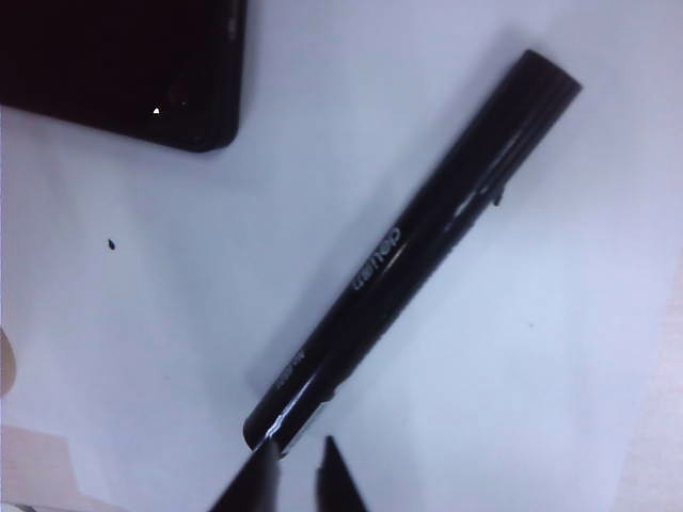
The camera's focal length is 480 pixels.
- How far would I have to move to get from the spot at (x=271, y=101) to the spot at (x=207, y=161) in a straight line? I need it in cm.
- 2.9 cm
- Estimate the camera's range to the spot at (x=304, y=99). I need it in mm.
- 134 mm
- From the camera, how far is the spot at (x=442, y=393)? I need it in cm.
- 14.9 cm
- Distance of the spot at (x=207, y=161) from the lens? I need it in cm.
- 15.0 cm
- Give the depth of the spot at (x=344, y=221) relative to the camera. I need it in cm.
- 14.1 cm
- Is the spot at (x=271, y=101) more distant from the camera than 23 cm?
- no
